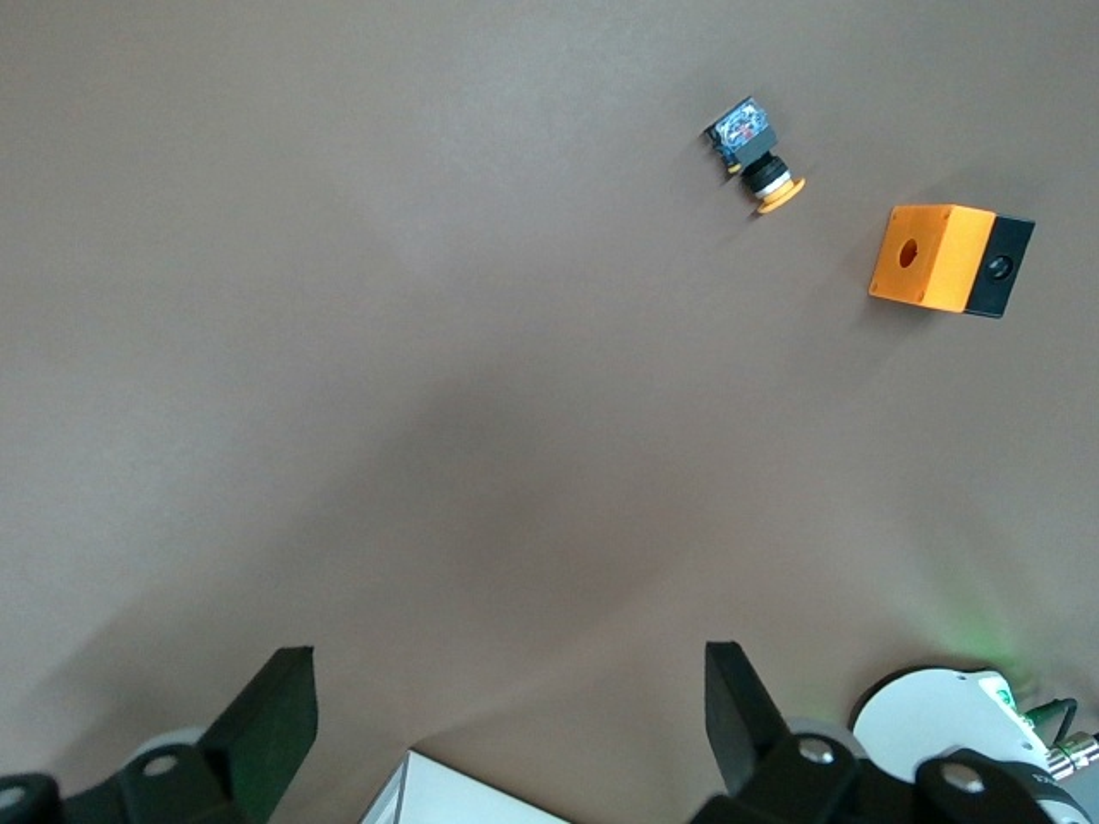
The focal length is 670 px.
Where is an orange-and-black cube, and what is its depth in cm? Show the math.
Pixel: (950, 260)
Edge pixels: (939, 310), (962, 206)
Apparent size = sqrt((962 - 939)^2 + (310 - 206)^2) = 107 px
True size ≈ 7.2 cm
Depth = focal length * true size / apparent size = 670 * 7.2 / 107 = 45.1 cm
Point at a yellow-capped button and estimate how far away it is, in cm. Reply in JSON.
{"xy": [756, 158], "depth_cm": 48.1}
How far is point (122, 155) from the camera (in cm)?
47.2
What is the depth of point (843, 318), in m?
0.550
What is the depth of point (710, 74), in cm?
48.8
